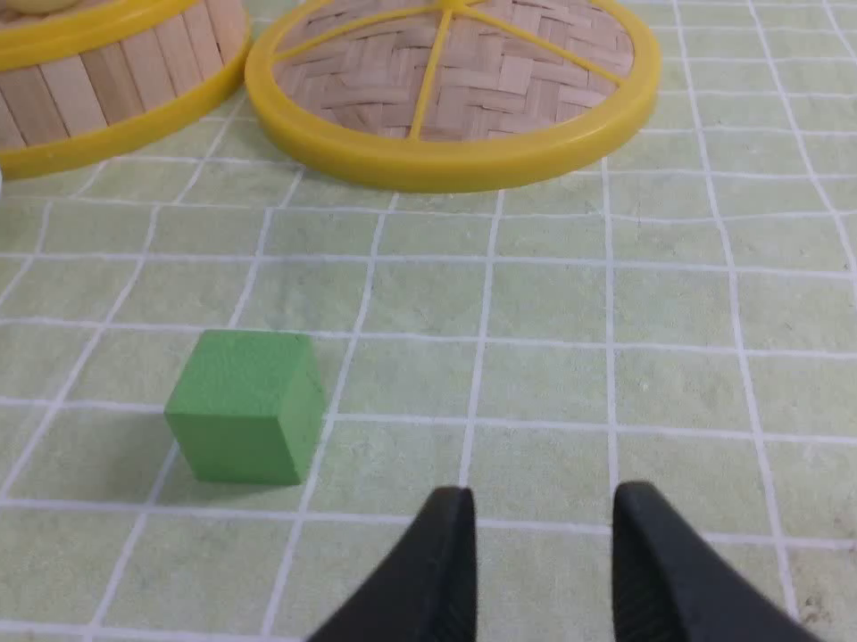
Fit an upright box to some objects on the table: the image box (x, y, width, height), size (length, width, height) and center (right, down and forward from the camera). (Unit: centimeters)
green cube: [164, 331, 161, 154]; [3.6, 3.4, 3.5]; [-5.4, 2.9, 26.4] cm

